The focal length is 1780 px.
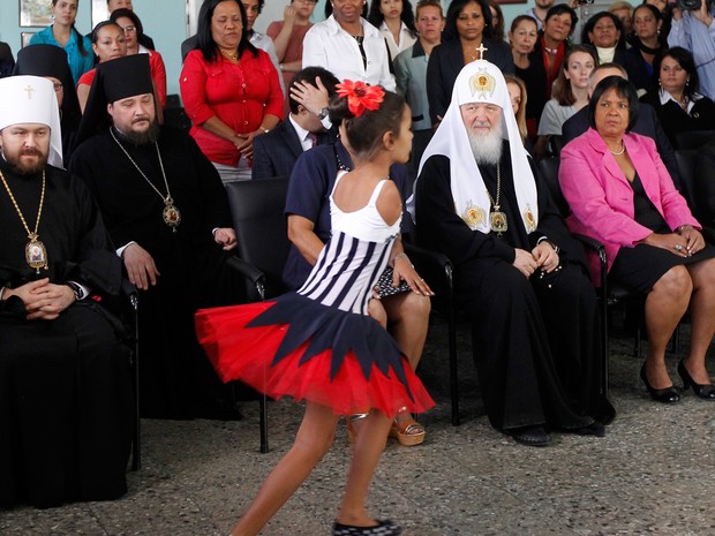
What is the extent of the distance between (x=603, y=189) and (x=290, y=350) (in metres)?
3.52

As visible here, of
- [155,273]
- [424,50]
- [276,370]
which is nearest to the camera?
[276,370]

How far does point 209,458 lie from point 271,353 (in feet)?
5.50

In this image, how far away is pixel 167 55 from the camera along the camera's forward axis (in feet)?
45.2

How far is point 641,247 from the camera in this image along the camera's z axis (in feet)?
25.8

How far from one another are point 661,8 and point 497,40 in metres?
3.10

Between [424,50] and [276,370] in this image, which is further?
[424,50]

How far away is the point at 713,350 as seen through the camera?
8893mm

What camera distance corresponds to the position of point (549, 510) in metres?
5.79

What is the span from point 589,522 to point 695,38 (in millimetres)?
6739

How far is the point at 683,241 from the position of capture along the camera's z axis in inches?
312

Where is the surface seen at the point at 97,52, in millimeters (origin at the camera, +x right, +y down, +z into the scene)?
(-1408, -1168, 9657)

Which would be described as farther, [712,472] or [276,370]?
[712,472]

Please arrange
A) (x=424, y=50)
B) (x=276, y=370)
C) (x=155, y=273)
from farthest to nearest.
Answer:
1. (x=424, y=50)
2. (x=155, y=273)
3. (x=276, y=370)

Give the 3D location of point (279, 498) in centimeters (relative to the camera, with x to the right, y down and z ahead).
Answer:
(-22, 64, 496)

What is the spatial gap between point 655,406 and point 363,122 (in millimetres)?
2882

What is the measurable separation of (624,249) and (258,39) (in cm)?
327

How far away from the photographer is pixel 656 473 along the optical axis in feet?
20.7

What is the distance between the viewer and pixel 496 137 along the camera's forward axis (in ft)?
25.3

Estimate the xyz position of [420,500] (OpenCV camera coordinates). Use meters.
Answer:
(0.21, 0.77, 5.93)

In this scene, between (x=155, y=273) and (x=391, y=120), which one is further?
(x=155, y=273)

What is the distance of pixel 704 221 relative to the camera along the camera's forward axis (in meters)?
9.00

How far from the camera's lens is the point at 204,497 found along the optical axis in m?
6.00
